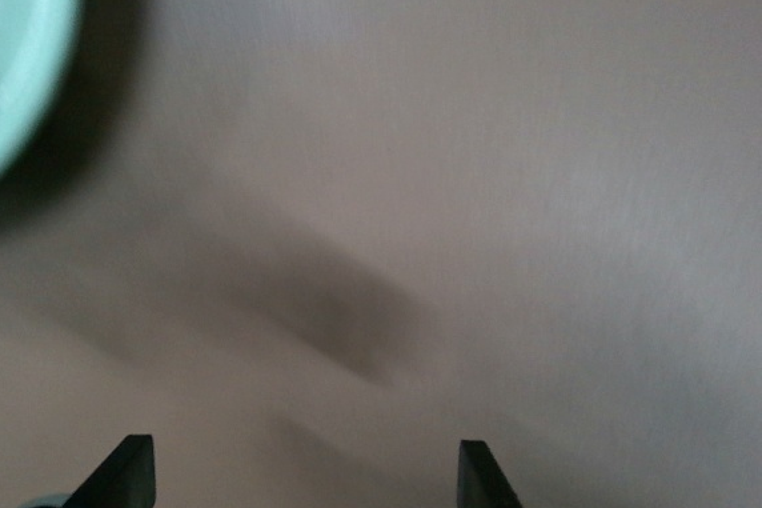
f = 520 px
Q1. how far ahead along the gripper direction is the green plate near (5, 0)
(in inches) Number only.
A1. 0.8

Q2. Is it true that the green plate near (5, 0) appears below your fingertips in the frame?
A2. no

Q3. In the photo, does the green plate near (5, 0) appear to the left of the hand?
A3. yes

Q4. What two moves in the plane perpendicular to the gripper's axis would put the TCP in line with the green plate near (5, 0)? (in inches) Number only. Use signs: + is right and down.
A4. -4.0, -6.0

